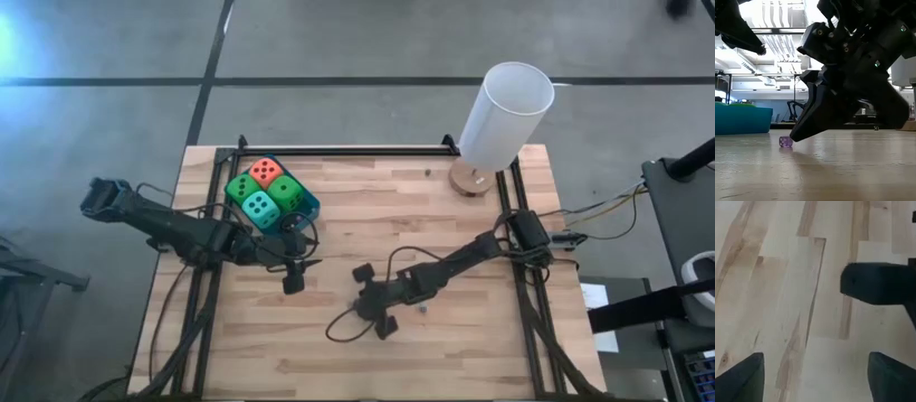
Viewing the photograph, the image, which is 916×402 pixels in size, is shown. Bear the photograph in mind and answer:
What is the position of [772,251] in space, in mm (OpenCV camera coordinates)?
(-59, -68, 385)

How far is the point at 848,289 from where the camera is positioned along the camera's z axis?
23.4 cm

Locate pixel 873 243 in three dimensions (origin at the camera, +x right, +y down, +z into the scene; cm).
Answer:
(7.6, -7.7, 38.9)

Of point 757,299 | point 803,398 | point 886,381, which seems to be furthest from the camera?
point 757,299

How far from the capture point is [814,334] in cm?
30.8

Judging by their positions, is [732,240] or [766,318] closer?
[766,318]

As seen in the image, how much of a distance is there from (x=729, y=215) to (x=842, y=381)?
1.017 feet

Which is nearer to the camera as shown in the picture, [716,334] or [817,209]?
[716,334]

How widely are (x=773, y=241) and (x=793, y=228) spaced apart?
0.037 meters

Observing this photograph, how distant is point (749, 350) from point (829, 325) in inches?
3.58

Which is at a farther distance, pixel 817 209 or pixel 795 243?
pixel 817 209

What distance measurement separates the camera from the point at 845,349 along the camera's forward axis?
11.70 inches

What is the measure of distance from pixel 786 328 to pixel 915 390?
245mm

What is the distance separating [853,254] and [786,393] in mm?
201

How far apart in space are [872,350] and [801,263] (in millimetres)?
146

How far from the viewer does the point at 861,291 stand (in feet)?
0.707

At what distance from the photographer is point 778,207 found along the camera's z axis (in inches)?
17.35

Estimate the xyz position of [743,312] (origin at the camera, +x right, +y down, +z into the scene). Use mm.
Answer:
(-85, 13, 327)

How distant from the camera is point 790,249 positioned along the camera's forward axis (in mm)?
386

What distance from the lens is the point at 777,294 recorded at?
0.342m

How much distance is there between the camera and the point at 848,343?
301 millimetres

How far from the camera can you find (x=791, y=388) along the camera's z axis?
273 mm

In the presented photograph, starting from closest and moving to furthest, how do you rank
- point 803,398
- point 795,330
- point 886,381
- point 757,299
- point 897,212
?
1. point 886,381
2. point 803,398
3. point 795,330
4. point 757,299
5. point 897,212
